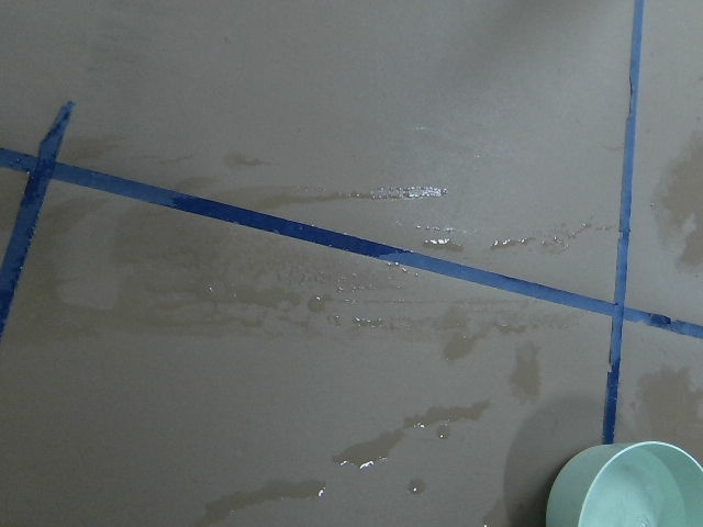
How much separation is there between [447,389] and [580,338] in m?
0.113

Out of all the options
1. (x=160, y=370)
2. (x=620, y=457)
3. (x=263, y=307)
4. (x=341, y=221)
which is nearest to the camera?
(x=160, y=370)

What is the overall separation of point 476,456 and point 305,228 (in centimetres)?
18.4

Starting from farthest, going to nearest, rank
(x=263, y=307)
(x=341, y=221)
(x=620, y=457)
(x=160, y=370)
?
(x=620, y=457)
(x=341, y=221)
(x=263, y=307)
(x=160, y=370)

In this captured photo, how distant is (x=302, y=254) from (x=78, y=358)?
135mm

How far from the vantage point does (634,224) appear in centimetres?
39.9

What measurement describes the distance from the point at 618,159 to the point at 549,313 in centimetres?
14.2

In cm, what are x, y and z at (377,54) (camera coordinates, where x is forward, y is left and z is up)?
(34.8, -1.7, 14.5)

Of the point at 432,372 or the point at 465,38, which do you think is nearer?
the point at 432,372

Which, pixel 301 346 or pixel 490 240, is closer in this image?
pixel 301 346

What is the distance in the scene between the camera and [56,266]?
0.273m

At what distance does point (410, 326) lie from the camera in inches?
13.03

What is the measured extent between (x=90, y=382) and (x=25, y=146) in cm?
13.2

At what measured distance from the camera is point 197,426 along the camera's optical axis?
284mm

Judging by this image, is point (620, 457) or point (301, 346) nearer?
point (301, 346)

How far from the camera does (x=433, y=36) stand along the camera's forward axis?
363mm

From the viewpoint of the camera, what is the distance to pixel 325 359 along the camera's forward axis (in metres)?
0.311

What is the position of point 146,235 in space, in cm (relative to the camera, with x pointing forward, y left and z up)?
(28.8, 11.6, 1.8)

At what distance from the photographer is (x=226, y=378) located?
0.959 feet

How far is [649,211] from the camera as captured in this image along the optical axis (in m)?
0.406

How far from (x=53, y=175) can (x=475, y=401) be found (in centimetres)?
28.7

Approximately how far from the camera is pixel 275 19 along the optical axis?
12.92 inches

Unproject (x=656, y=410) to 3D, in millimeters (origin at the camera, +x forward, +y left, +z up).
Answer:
(383, -229, -108)
